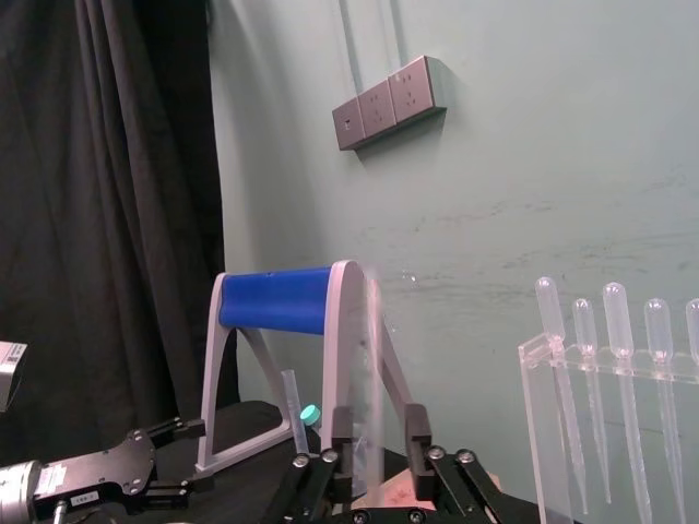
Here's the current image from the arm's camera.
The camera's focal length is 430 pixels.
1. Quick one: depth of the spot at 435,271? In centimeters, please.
82.5 centimeters.
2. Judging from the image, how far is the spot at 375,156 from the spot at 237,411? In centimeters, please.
58.2 centimeters.
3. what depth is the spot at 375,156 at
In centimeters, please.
89.4 centimeters.
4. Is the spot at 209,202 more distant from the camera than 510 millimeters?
Yes.
